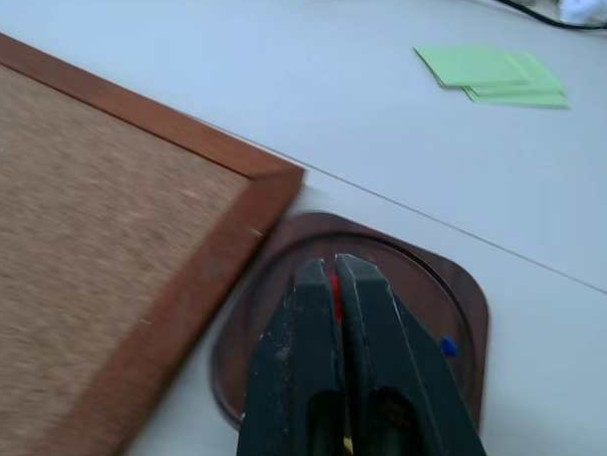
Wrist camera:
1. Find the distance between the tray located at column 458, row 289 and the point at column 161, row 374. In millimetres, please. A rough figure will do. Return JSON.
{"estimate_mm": 111}
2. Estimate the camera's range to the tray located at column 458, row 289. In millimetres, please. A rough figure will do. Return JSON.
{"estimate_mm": 153}
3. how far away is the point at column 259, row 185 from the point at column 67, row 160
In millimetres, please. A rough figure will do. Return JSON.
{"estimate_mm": 80}
